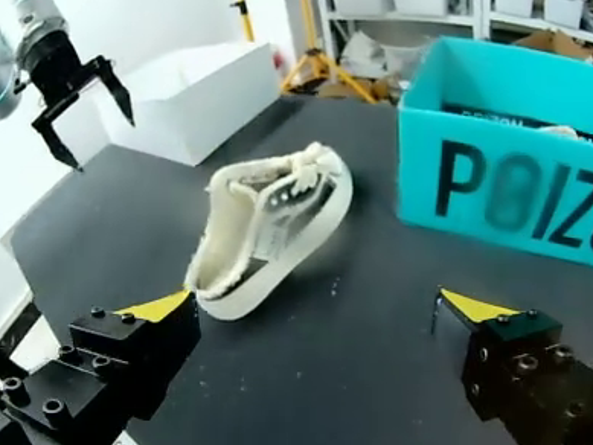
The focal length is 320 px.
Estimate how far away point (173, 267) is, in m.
0.39
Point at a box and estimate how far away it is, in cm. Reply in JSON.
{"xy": [544, 198], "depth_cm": 26.5}
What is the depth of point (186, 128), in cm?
53.2
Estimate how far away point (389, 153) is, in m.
0.51
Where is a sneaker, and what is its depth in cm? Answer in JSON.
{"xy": [262, 226], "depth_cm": 31.6}
